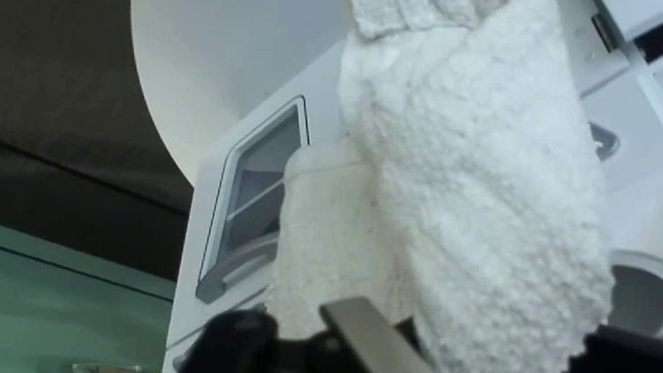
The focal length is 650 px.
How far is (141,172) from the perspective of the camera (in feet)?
6.881

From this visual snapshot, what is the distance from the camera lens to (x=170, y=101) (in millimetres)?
890

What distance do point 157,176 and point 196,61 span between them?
4.361ft

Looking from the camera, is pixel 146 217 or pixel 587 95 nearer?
pixel 587 95

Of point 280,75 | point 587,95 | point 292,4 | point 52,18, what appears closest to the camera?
point 587,95

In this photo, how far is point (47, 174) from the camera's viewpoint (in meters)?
2.112

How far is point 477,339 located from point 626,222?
31.7 cm

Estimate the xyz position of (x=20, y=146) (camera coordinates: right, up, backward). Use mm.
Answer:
(-934, 119, -2033)

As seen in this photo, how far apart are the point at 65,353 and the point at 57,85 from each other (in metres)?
0.848

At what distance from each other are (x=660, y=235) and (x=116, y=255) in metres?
2.197

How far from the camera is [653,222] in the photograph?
0.389 meters

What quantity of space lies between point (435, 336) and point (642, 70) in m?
0.365

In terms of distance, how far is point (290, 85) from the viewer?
2.566 ft

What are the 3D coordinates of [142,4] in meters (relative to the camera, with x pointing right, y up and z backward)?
(-0.223, 0.216, -0.797)

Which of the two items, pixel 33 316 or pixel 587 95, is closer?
pixel 587 95

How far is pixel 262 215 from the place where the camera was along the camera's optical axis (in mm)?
708

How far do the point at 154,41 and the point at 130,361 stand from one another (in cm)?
155.0

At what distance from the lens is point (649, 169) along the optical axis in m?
0.363

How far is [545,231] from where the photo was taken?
0.393 ft

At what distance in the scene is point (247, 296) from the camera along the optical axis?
0.595m

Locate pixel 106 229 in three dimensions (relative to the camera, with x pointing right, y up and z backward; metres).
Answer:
(-0.768, -0.148, -2.277)

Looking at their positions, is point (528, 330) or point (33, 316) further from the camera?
point (33, 316)

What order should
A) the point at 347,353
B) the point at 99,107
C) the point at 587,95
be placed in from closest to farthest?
the point at 347,353, the point at 587,95, the point at 99,107
